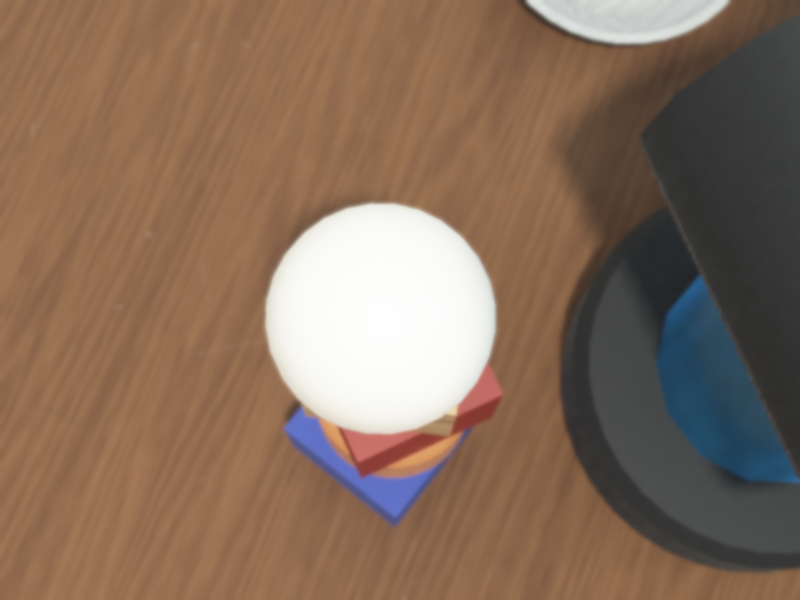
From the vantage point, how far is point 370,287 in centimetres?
24.3

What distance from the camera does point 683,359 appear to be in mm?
353

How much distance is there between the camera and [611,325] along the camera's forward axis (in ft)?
1.27

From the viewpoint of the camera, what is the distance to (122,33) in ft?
1.45

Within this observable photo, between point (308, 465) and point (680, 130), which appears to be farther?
point (308, 465)

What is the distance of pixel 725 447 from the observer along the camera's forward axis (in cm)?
35.7

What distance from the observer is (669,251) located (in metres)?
0.39

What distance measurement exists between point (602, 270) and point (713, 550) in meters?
0.08

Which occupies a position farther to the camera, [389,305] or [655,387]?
[655,387]

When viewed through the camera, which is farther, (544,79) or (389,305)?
(544,79)

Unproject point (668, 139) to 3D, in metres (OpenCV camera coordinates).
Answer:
(0.051, -0.030, 0.267)

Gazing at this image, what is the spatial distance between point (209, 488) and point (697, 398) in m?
0.15

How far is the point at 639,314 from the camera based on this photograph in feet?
1.27

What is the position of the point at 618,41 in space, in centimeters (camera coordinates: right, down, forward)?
(6.6, -7.8, 42.4)

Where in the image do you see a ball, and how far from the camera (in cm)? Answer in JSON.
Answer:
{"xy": [380, 318], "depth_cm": 24.2}

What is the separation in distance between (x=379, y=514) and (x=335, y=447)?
5.3 centimetres

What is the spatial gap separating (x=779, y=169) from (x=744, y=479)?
152 millimetres

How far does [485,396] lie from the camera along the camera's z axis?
12.39 inches
